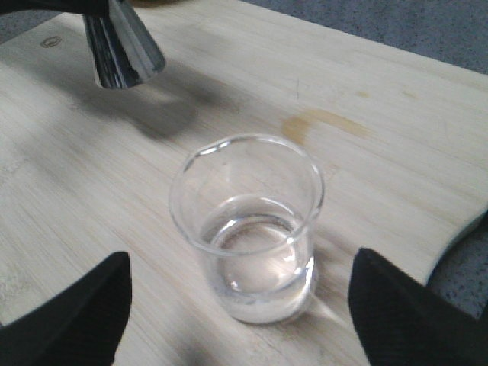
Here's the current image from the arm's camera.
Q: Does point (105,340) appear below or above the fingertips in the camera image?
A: below
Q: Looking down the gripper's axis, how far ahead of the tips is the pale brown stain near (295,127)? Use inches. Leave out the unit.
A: 5
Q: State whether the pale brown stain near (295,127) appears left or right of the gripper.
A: right
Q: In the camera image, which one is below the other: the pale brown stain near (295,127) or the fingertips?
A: the fingertips
